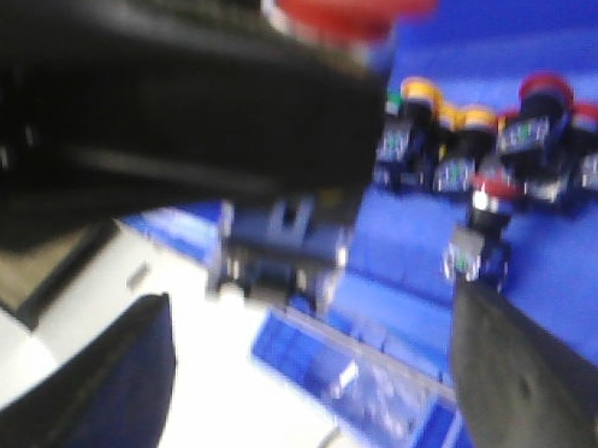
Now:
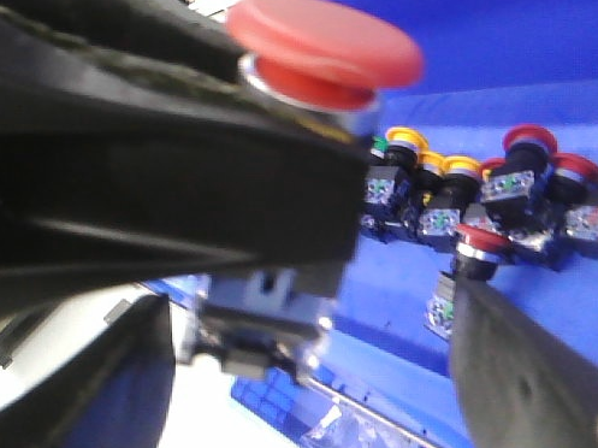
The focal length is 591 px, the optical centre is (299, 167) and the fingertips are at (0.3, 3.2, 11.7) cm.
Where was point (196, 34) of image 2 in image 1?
out of view
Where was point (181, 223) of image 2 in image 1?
[202, 151]
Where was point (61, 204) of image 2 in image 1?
[96, 134]
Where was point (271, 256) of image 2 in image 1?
[291, 183]
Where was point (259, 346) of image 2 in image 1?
[280, 278]
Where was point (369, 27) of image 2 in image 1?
out of view
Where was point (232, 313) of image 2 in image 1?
[255, 245]
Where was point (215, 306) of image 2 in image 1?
[239, 238]
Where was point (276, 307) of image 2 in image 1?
[296, 240]
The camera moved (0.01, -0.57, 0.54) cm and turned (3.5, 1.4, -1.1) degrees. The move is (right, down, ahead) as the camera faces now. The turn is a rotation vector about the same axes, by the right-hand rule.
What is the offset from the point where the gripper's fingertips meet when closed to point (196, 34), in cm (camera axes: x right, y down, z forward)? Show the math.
In image 1: out of view, so can't triangulate
Depth ≈ 13.7 cm
Right of the camera = (x - centre x) × depth / focal length = (196 - 299) × 13.7 / 591 = -2.4 cm
Down from the camera = (y - centre y) × depth / focal length = (34 - 167) × 13.7 / 591 = -3.1 cm
From the fingertips = (right, down, depth) - fingertips = (-2.4, -3.1, 13.7) - (0.3, 3.2, 11.7) = (-2.7, -6.3, 2.0) cm
Between the fingers? no
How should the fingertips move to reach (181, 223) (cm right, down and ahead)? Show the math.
In image 1: (202, 151)
Lens distortion: small
Corrected for the turn = (202, 151) rotated by (-3.5, -1.4, 1.1) degrees = (187, 185)
Parallax in y = 185 - 223 = -38 px
Pixels from centre = 185 - 167 = 18 px
Depth = (focal length × move down - pixels from centre × move ahead) / parallax = (591 × (-0.57) - 18 × 0.54) / (-38) = (-336.87 - 9.72) / (-38) = -346.59 / (-38) = 9.1 cm
Right of the camera = (x - centre x) × depth / focal length = (181 - 299) × 9.1 / 591 = -1.8 cm
Down from the camera = (y - centre y) × depth / focal length = (223 - 167) × 9.1 / 591 = 0.9 cm
From the fingertips = (right, down, depth) - fingertips = (-1.8, 0.9, 9.1) - (0.3, 3.2, 11.7) = (-2.1, -2.3, -2.6) cm
Between the fingers? no
